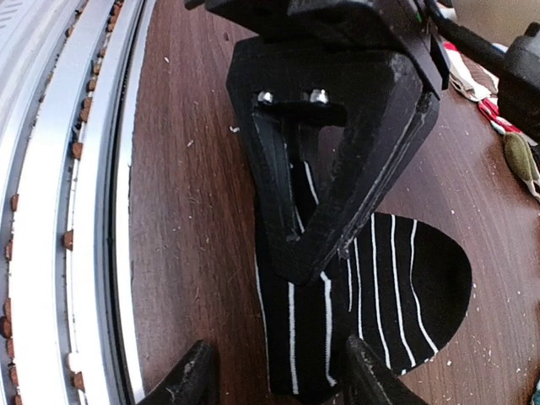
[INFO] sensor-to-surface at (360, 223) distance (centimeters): 9.5
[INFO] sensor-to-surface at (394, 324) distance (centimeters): 11.7
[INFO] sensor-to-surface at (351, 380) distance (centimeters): 7.2
